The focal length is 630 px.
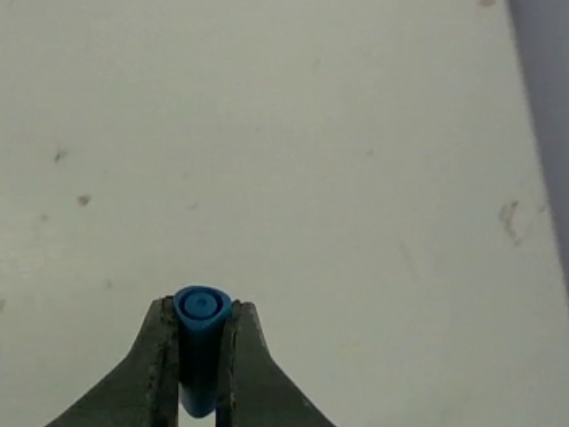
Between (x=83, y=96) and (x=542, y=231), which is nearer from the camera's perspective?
(x=83, y=96)

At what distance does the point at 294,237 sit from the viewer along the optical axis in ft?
1.428

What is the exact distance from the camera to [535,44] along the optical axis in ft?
2.460

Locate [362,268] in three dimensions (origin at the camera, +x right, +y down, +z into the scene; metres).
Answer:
(0.057, 0.041, 0.476)

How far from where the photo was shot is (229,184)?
0.404 metres

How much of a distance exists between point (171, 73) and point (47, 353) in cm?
18.0

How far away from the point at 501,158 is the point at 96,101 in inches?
17.32

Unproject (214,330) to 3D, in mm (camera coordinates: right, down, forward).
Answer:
(-14, 23, 123)

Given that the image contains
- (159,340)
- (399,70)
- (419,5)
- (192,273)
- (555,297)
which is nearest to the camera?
(159,340)

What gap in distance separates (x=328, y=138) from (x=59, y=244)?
22.6cm

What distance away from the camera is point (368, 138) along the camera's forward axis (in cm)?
50.8

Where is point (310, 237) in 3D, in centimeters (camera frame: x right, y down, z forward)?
(1.8, 1.7, 44.5)

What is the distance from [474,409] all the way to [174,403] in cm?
50.9

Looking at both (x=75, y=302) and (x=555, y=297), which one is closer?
(x=75, y=302)

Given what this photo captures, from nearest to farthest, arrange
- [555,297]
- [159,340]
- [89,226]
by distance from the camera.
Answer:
[159,340]
[89,226]
[555,297]

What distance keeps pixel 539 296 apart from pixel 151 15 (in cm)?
47.7

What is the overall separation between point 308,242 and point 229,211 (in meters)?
0.070

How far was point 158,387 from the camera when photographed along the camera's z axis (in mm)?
92

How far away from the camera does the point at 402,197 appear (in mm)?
525

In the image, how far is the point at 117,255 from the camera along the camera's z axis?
1.126 feet

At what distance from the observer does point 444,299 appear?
541 mm

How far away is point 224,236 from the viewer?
39.5 cm

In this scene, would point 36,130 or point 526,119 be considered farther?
point 526,119
